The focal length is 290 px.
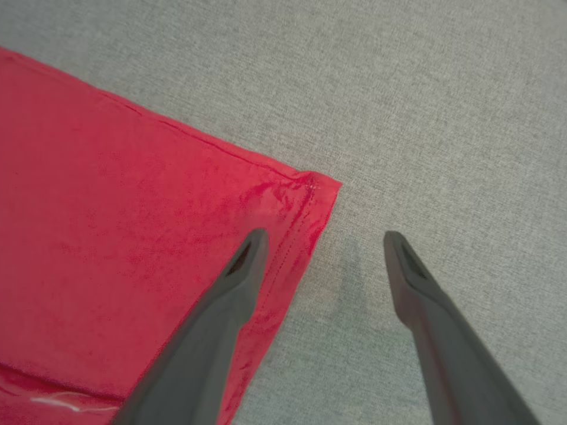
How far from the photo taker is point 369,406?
0.16 metres

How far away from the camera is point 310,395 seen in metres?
0.16

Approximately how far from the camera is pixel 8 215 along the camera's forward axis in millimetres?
166

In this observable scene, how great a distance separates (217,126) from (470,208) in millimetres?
155

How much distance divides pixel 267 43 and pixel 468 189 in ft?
0.48

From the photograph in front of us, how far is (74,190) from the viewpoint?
6.45 inches

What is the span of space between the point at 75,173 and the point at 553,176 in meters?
0.28

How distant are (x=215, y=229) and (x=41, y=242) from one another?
0.09 m

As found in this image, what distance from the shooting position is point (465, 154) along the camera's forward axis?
165 mm

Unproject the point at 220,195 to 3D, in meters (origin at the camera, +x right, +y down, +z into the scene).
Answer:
(-0.034, -0.009, 0.161)

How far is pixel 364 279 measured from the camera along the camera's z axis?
0.16 metres

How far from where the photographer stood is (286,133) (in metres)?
0.17

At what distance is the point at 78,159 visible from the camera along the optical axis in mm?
165

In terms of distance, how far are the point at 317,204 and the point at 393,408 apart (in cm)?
12.5

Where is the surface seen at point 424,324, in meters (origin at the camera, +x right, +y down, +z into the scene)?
(0.035, 0.028, 0.069)

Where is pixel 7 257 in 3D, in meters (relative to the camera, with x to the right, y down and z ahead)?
(-0.149, 0.024, 0.165)

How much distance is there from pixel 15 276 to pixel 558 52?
1.190ft

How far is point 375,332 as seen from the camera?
0.16m
